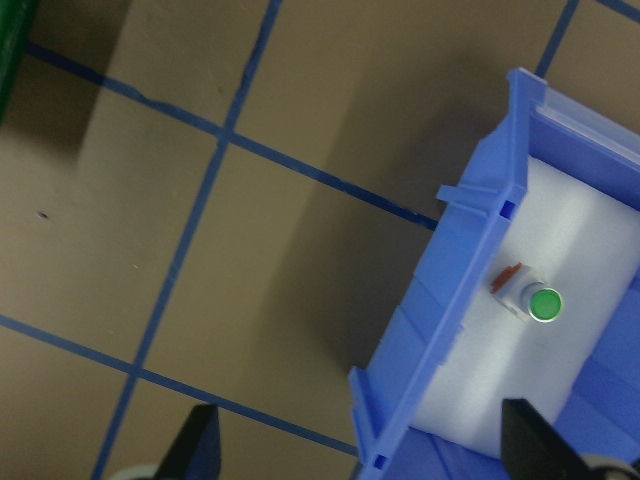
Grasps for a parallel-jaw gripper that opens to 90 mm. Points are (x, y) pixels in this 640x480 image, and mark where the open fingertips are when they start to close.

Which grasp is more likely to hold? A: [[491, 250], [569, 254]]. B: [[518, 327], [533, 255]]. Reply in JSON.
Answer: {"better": "B", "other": "misses"}

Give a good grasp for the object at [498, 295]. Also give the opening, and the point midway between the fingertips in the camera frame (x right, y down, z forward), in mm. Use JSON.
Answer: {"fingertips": [[509, 321], [548, 263]], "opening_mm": 63, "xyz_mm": [186, 49, 420]}

